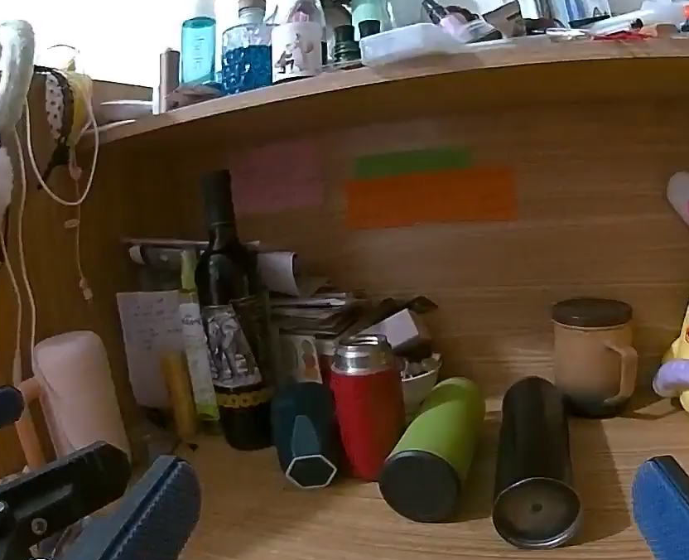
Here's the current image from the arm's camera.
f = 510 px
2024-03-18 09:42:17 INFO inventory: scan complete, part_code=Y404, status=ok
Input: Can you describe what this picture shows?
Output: An open gripper faces a wooden desk nook with several tumblers, a dark bottle, a lidded mug and stacked papers, beneath a cluttered shelf.
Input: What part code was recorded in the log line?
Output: The recorded part code is Y404.
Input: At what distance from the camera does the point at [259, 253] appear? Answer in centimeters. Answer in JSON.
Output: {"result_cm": 56}
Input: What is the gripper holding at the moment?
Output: Nothing
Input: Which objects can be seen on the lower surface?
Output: Tumblers, flask, bottles, lidded mug, papers
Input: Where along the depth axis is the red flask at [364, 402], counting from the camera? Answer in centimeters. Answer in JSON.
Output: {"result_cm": 43}
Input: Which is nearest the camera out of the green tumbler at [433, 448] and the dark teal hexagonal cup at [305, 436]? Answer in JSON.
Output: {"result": "green tumbler"}
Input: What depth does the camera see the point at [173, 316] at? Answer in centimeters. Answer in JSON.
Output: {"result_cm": 59}
